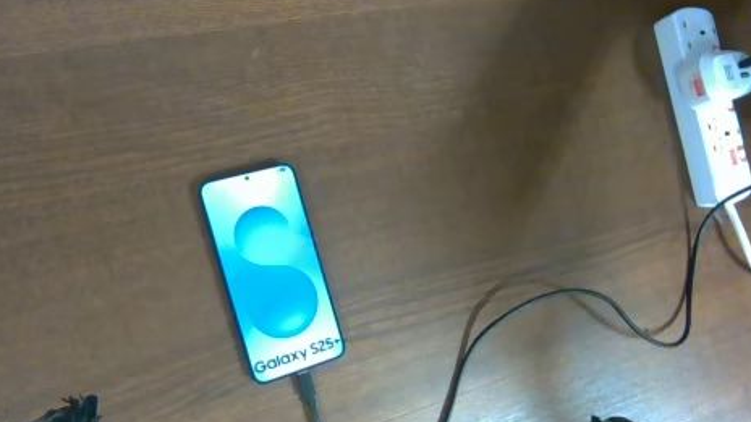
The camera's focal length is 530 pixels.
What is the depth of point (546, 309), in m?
0.486
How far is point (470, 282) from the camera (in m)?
0.464
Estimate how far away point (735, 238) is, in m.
0.570
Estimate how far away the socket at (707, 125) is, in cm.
54.7
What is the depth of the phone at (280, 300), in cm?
40.7
